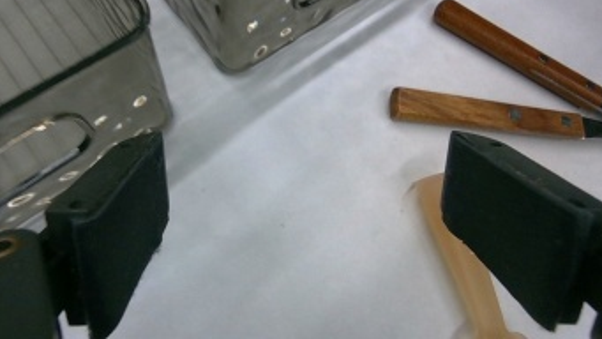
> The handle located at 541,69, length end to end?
~3.9 inches.
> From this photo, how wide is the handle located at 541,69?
~0.6 inches.
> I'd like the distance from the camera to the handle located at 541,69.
~8.1 inches.
